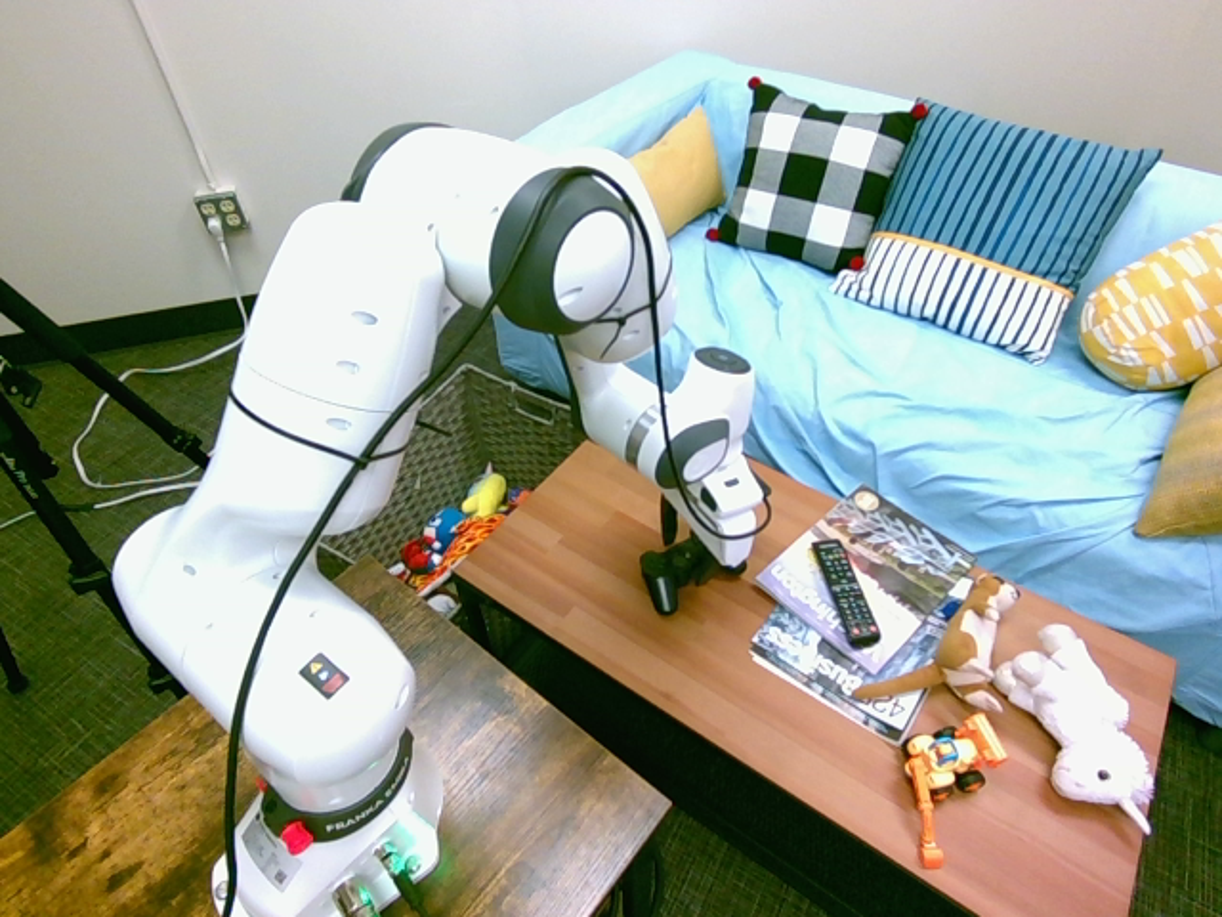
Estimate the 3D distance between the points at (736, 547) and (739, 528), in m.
0.027
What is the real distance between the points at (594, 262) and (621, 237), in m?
0.027
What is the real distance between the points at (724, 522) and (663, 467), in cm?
14.3
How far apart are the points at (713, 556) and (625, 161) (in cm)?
56.4
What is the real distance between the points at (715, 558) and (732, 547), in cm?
7.5
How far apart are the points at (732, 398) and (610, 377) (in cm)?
13.9
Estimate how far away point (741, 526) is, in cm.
90.6
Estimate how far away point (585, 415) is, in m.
0.855
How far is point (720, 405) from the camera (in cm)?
82.9
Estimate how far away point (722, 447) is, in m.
0.835
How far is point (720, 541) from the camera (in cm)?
93.0
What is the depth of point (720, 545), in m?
0.932
